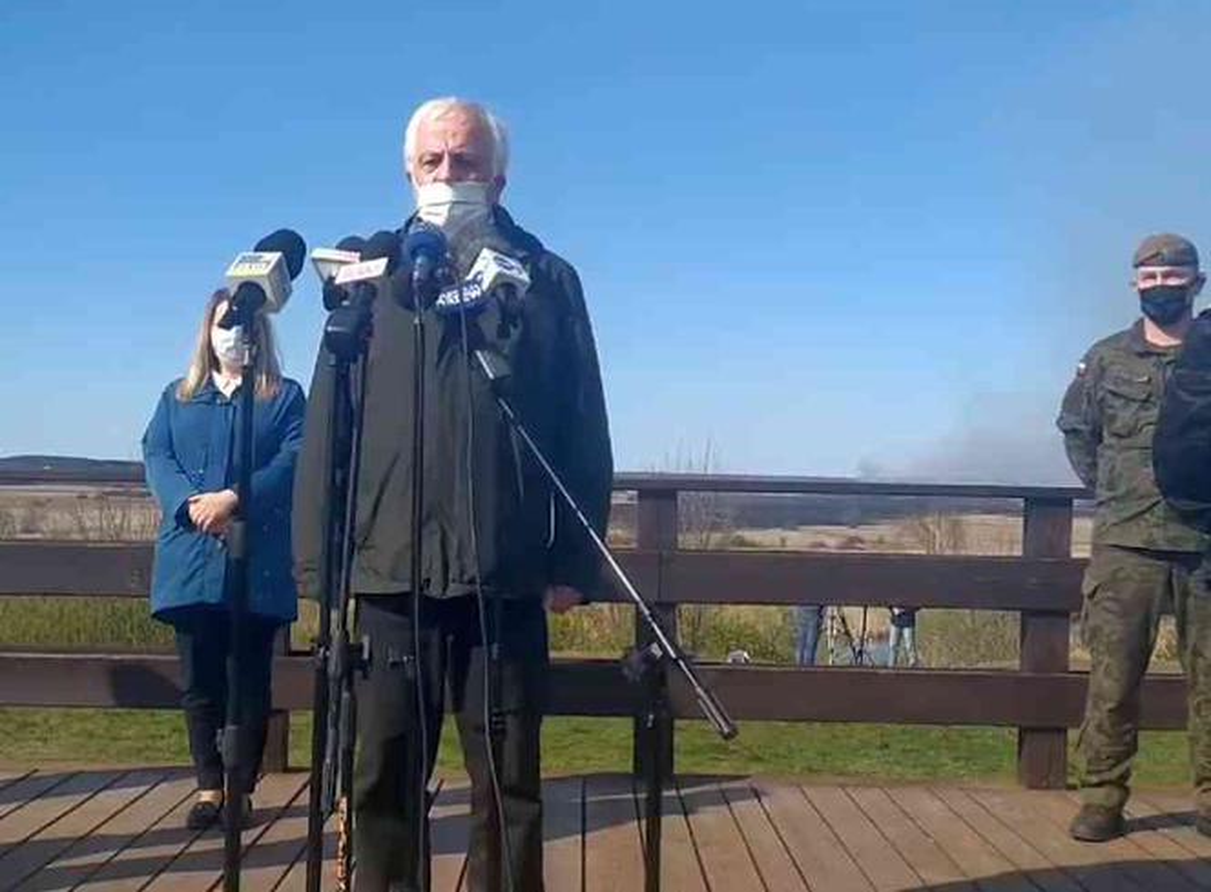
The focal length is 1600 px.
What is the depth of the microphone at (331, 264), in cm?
276.2
